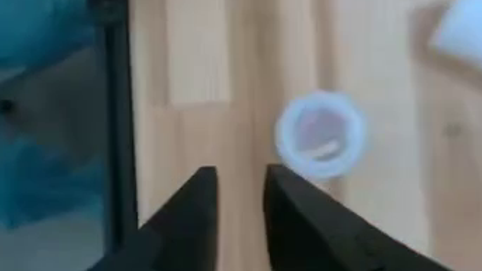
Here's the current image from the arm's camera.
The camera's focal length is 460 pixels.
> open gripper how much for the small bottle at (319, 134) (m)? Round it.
~0.03 m
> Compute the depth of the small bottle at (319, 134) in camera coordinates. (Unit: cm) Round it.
~17 cm
